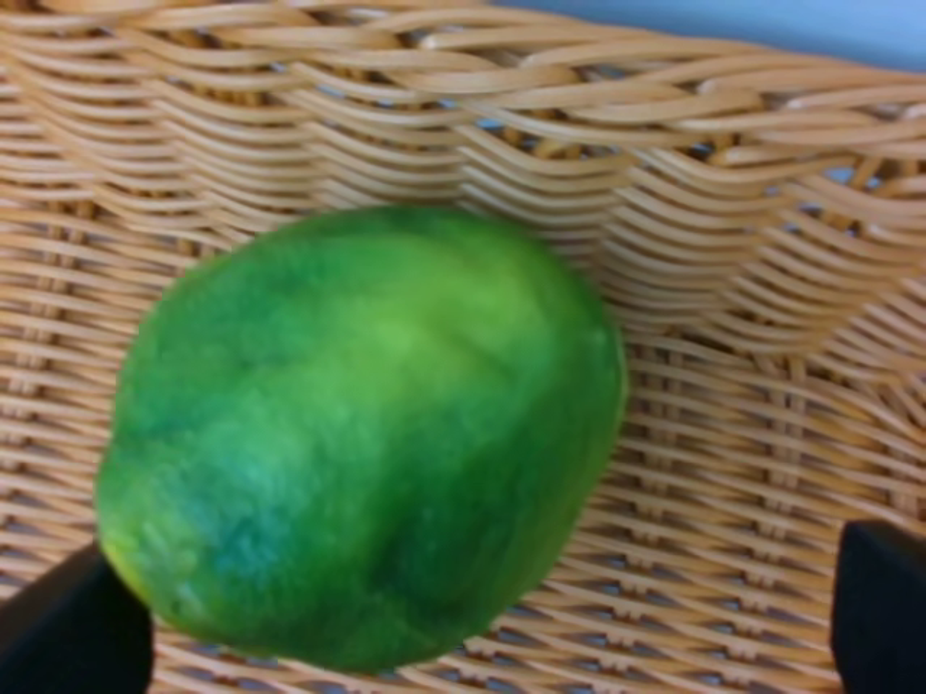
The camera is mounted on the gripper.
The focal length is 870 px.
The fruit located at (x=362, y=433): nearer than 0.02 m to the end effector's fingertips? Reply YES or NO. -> NO
